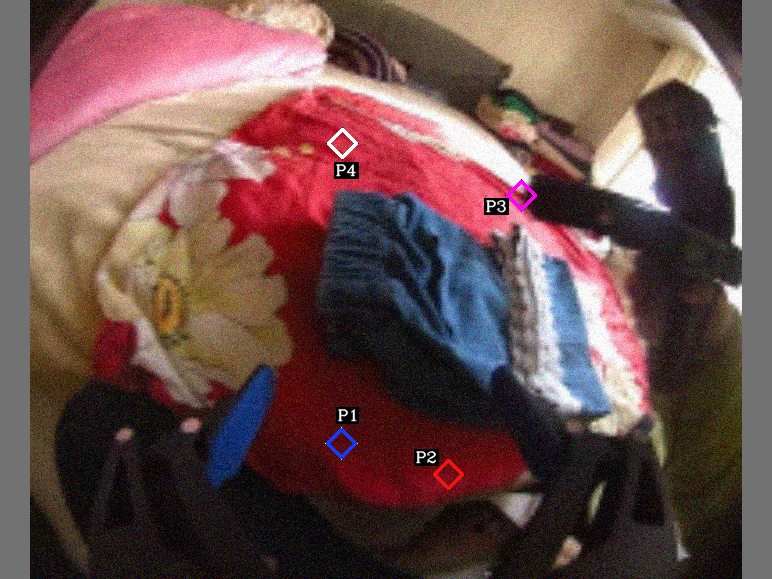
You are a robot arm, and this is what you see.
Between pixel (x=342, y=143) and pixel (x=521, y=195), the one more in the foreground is pixel (x=342, y=143).
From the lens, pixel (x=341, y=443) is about 12.7 centimetres away.
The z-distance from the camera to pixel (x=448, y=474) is 14.6 centimetres.
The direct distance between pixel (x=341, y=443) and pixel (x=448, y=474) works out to 7.8 centimetres.
